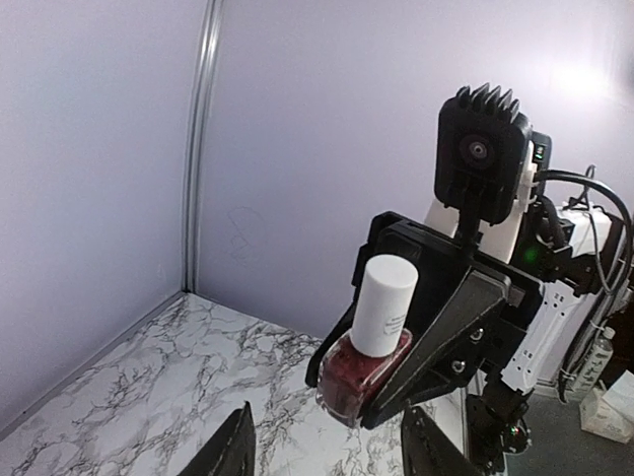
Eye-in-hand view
(1) The spot at (400, 67) and the bottle @ (364, 366): which is further from the camera?
Solution: spot at (400, 67)
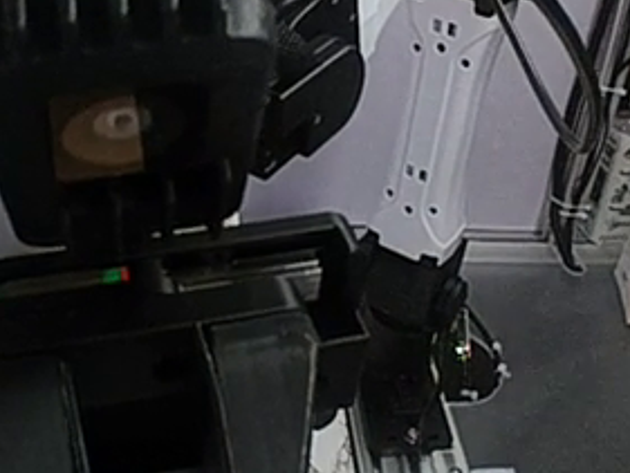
(2) The spot at (115, 151) and the spot at (628, 377): which is further from the camera?
Solution: spot at (628, 377)
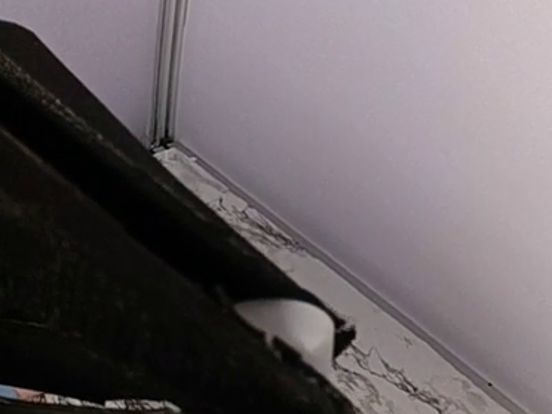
(3) The spot at (431, 116) and the spot at (149, 103): which is further from the camera?
Solution: spot at (149, 103)
